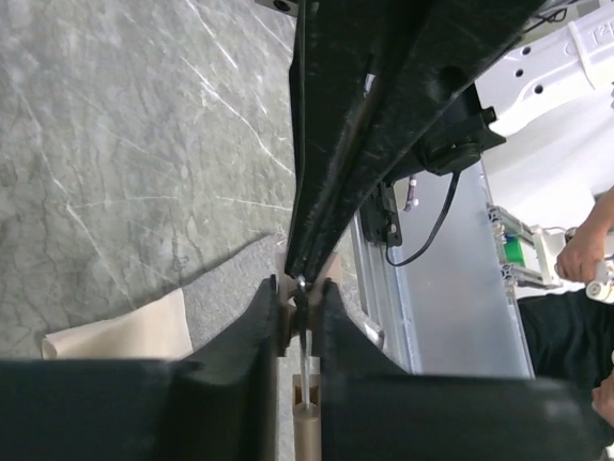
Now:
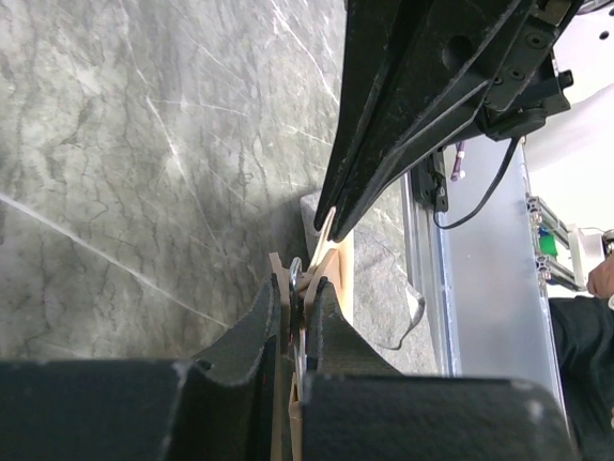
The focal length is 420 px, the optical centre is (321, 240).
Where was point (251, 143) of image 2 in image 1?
[185, 225]
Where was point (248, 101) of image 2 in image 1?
[179, 182]
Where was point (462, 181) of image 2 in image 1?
[415, 210]
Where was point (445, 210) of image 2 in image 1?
[399, 244]
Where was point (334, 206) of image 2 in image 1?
moved
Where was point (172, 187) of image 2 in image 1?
[101, 292]
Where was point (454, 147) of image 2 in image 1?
[403, 179]
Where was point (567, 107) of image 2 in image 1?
[502, 140]
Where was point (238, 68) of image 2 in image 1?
[165, 152]
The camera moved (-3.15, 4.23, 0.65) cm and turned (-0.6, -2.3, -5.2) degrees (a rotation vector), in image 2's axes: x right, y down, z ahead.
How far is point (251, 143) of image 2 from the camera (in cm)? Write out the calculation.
Match in image 1: (185, 225)
Lens distortion: small
Without the rotation = (185, 225) rotated by (0.6, 2.3, 5.2) degrees = (205, 209)
Parallax in y = 209 − 143 = 66 px
Pixels from centre = 209 − 240 = -31 px
Depth = (focal length × move down − pixels from centre × move ahead) / parallax = (420 × 4.23 − (-31) × 0.65) / 66 = (1776.6 − (-20.15)) / 66 = 1796.75 / 66 = 27.2 cm
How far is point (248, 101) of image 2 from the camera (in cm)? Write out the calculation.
Match in image 1: (179, 182)
Lens distortion: small
Without the rotation = (179, 182) rotated by (0.6, 2.3, 5.2) degrees = (203, 167)
Parallax in y = 167 − 101 = 66 px
Pixels from centre = 167 − 240 = -73 px
Depth = (focal length × move down − pixels from centre × move ahead) / parallax = (420 × 4.23 − (-73) × 0.65) / 66 = (1776.6 − (-47.45)) / 66 = 1824.05 / 66 = 27.6 cm
